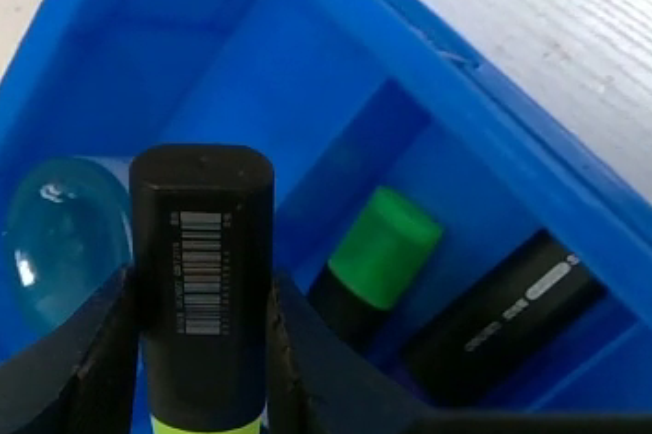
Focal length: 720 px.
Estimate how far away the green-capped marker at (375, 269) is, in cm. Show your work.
True span ~ 2.6 cm
Opposite edges: (339, 245), (406, 291)
Apparent span = sqrt((406 - 339)**2 + (291 - 245)**2) = 81 px
Depth = focal length * true span / apparent span = 720 * 2.6 / 81 = 23.1 cm
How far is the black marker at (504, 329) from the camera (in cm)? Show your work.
True span ~ 2.5 cm
Opposite edges: (470, 289), (528, 357)
Apparent span = sqrt((528 - 470)**2 + (357 - 289)**2) = 89 px
Depth = focal length * true span / apparent span = 720 * 2.5 / 89 = 20.2 cm
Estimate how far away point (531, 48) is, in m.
0.219
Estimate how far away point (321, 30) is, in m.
0.256
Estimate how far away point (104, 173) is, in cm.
22.8
